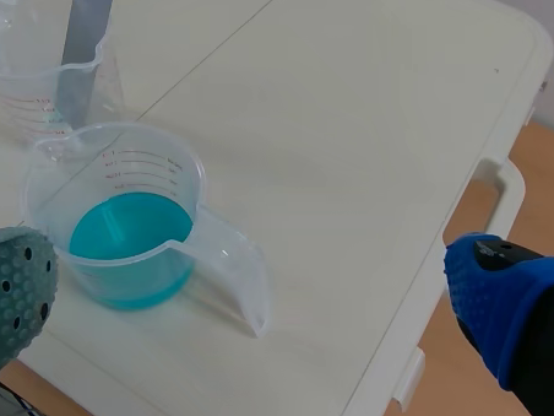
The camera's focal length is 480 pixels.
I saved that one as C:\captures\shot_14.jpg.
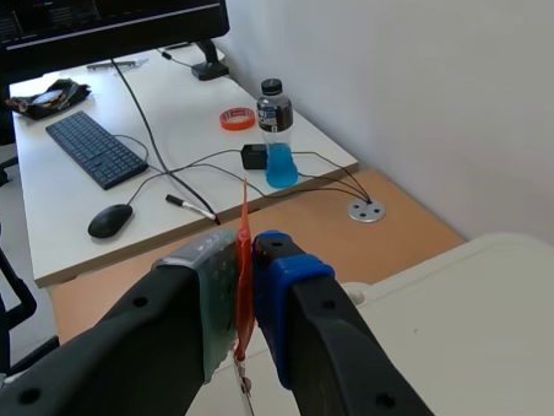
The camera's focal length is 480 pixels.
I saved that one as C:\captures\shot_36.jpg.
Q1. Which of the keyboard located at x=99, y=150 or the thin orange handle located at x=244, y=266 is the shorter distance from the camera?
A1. thin orange handle

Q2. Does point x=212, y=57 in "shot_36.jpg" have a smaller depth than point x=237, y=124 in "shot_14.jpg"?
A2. nope

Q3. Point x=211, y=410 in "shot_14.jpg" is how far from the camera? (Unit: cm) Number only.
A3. 27.9

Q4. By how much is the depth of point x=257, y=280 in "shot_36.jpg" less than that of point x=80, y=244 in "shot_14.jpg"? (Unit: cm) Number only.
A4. 19.0

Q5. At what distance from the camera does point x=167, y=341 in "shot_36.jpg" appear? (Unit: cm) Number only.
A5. 8.9

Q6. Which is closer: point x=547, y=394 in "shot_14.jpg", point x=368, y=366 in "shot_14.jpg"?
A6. point x=547, y=394 in "shot_14.jpg"

